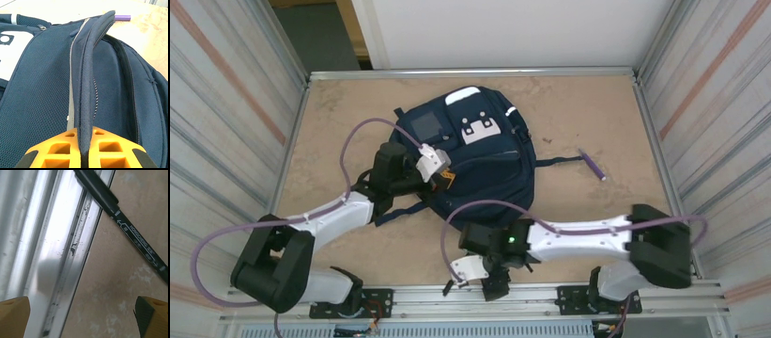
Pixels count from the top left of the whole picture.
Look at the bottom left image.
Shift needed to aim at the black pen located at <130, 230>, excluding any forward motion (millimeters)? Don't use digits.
Thirty-seven millimetres to the right, then forty millimetres up
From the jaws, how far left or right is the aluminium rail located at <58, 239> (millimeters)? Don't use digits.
Twenty-one millimetres to the left
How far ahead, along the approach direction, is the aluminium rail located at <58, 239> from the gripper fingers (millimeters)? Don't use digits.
Forty-one millimetres
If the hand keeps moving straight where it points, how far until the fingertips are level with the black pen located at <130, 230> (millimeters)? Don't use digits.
Thirty-seven millimetres
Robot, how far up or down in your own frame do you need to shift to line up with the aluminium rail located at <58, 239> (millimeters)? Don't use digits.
Thirty millimetres up
